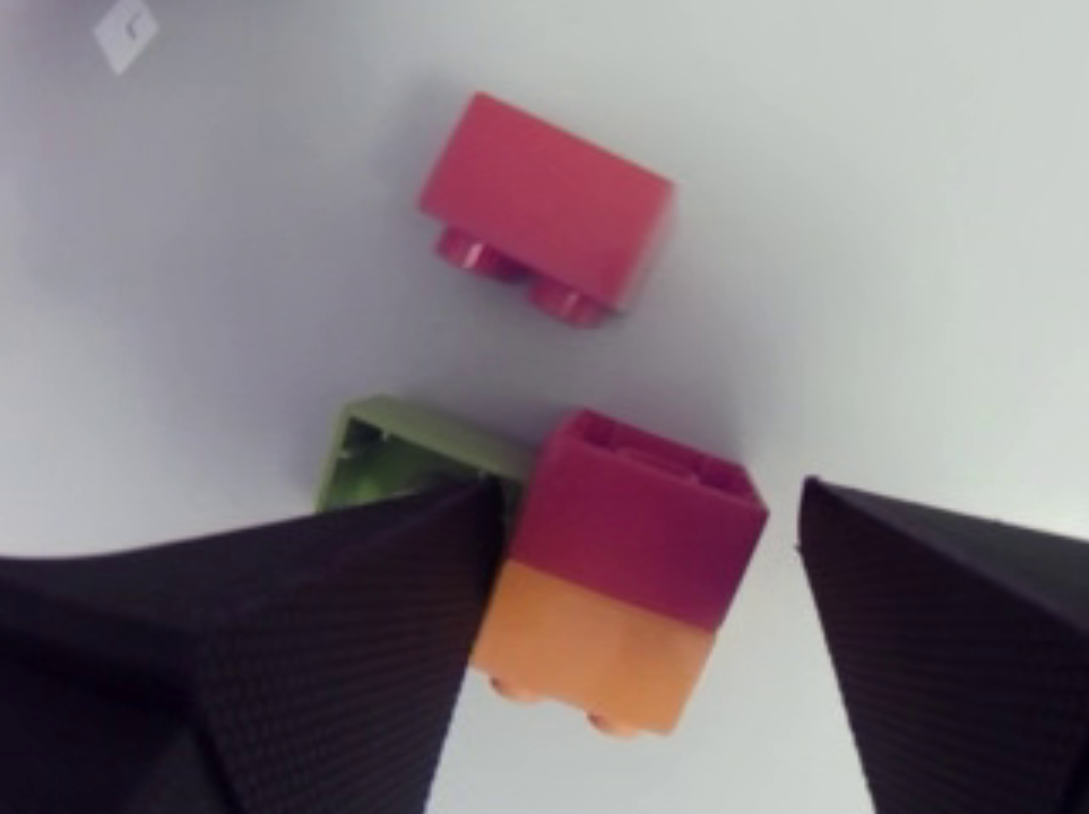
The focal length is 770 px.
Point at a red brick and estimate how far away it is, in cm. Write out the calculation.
Pixel: (544, 208)
Edge pixels: (435, 161), (642, 264)
Span in the image = √((642 − 435)² + (264 − 161)²) = 231 px
Physical span ≈ 3.2 cm
Depth = focal length × physical span ÷ span in the image = 770 × 3.2 ÷ 231 = 10.7 cm
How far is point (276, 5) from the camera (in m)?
0.138
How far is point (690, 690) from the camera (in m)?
0.098
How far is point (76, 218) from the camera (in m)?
0.137
